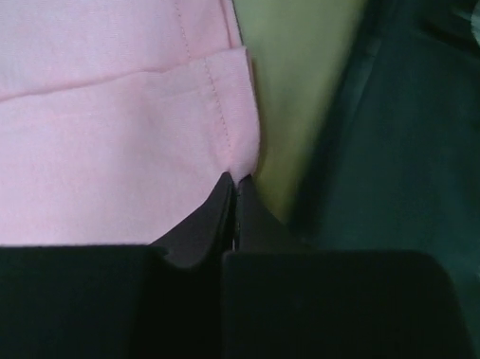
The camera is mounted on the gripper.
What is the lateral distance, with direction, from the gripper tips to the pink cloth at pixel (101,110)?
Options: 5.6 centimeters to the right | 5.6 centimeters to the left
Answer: 5.6 centimeters to the left
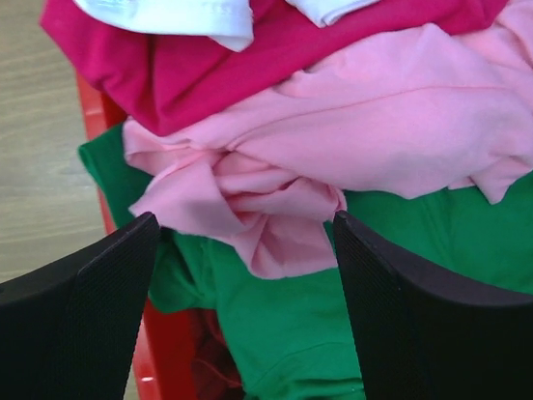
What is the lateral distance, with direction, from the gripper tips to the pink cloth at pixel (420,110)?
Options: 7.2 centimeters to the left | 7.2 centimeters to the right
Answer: 7.2 centimeters to the right
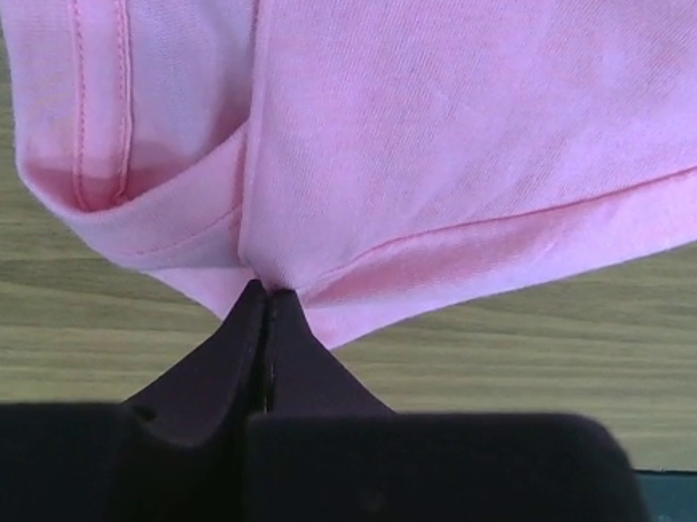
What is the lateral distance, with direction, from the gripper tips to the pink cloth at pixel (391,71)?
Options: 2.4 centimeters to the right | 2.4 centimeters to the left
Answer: 2.4 centimeters to the right
